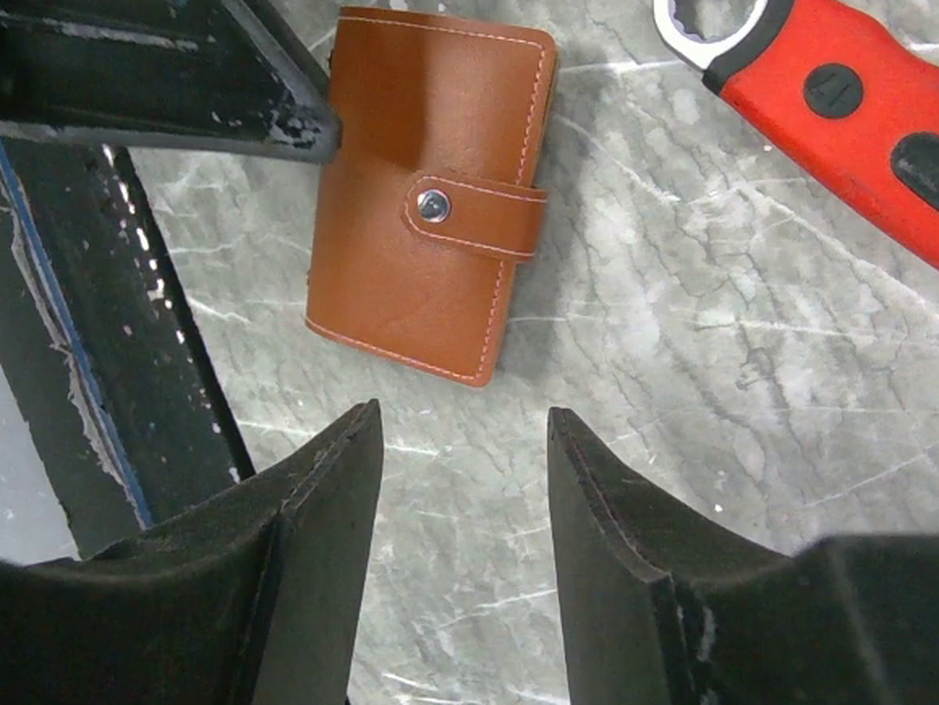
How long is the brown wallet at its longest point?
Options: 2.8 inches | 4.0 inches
4.0 inches
